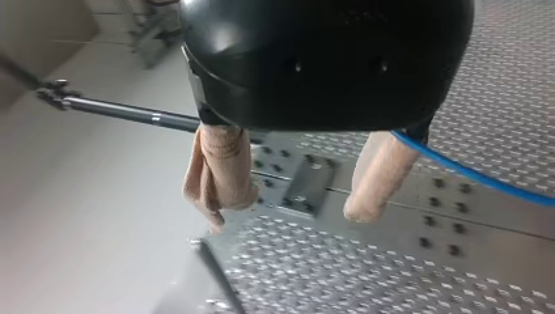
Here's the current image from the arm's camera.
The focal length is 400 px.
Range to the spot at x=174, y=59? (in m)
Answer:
approximately 2.271 meters
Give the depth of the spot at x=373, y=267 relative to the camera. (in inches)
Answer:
approximately 17.0 inches
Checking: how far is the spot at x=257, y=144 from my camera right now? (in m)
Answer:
approximately 0.663 meters
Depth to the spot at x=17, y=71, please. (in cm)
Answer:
approximately 78.7 centimeters
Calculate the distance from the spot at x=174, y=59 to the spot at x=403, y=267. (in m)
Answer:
approximately 2.120 meters
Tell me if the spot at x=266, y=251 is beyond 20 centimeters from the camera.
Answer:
yes
